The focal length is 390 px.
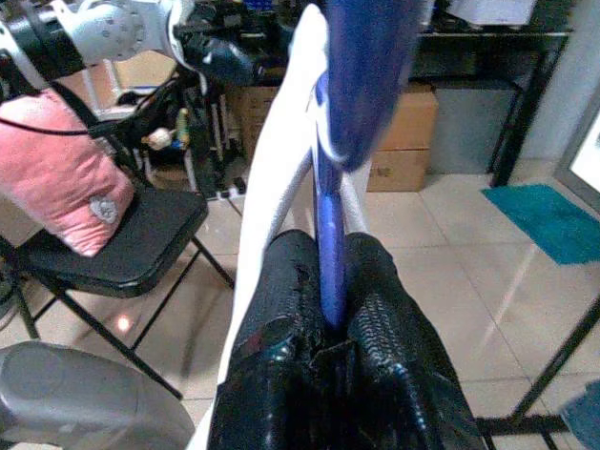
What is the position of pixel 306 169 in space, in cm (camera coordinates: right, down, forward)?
(0.2, -1.4, 9.4)

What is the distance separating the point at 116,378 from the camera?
0.45 m

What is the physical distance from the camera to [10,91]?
1.112 ft

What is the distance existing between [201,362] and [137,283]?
30.1cm

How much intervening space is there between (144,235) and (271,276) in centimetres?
92.4

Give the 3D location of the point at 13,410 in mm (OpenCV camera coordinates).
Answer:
(-249, 162, 339)

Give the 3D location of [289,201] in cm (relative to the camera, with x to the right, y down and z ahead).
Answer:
(-0.2, -0.6, 9.3)

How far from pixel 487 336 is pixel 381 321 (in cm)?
108.9

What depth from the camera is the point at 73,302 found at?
2.872 ft

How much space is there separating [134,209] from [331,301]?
1.03 m

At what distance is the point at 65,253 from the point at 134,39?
0.72m

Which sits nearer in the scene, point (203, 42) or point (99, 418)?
point (203, 42)

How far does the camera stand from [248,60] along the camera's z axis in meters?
0.26

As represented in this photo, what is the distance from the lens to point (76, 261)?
2.845 ft

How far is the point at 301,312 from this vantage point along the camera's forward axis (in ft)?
0.21

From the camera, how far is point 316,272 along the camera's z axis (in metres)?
0.07

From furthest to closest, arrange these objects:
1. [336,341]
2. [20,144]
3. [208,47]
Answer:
[20,144] → [208,47] → [336,341]

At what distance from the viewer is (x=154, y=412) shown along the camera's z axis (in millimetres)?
467

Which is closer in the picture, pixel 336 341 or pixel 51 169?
pixel 336 341

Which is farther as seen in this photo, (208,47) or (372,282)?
(208,47)

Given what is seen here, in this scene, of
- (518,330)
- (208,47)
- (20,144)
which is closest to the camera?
(208,47)

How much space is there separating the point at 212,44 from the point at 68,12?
135 mm

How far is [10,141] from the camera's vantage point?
2.415 ft
